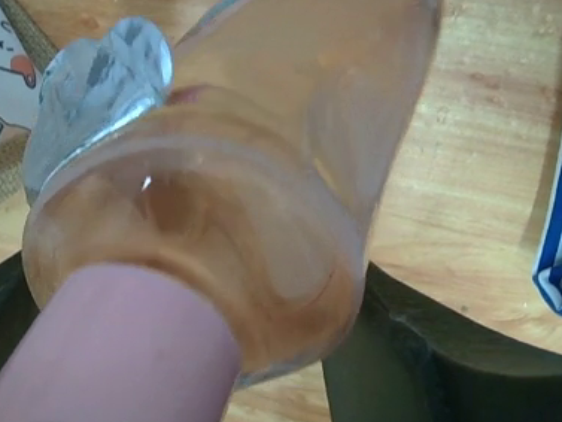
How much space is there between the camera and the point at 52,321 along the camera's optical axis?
0.082 metres

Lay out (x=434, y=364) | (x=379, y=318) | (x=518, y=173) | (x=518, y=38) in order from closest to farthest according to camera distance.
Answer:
(x=434, y=364)
(x=379, y=318)
(x=518, y=38)
(x=518, y=173)

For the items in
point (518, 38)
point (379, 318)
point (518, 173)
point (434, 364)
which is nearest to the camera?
point (434, 364)

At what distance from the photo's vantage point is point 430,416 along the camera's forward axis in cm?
7.0

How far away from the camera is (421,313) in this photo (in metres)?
0.094

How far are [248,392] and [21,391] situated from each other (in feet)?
0.872

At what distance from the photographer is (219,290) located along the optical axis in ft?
0.285

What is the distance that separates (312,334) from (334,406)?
35 millimetres

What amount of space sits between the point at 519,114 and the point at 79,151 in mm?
194

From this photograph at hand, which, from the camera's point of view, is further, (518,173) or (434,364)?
(518,173)

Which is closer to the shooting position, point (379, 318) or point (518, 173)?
point (379, 318)

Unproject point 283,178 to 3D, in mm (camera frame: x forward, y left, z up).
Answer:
(96, 0, 5)

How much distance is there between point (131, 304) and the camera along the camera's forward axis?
81 mm

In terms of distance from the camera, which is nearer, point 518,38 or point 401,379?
point 401,379

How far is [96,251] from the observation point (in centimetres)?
8.7

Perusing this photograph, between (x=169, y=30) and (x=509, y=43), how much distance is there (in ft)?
0.445

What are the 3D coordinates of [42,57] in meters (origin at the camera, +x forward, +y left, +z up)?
(0.251, 0.109, 0.070)

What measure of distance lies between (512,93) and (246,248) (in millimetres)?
181

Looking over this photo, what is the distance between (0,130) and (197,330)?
0.577 feet

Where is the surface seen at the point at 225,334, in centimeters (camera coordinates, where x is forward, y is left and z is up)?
(8.7, 0.8, -1.8)

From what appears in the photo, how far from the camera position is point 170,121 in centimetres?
9.3

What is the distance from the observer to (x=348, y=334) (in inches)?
4.33

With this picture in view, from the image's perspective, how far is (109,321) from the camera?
0.260ft
